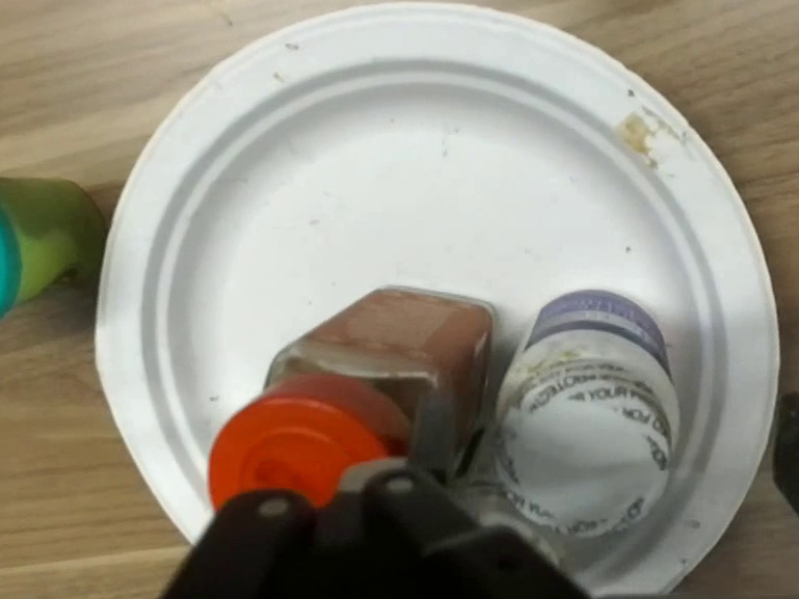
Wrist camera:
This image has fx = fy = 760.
After mirroring the image horizontally, which of the two has the larger x coordinate, the white bottle at pixel x=587, y=399 or the orange lid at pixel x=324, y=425? Format: JSON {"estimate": "the orange lid"}
To pass between the orange lid and the white bottle at pixel x=587, y=399 without going around either, which side of the white bottle at pixel x=587, y=399 should the fingers skim past, left or right? Format: JSON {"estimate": "left"}
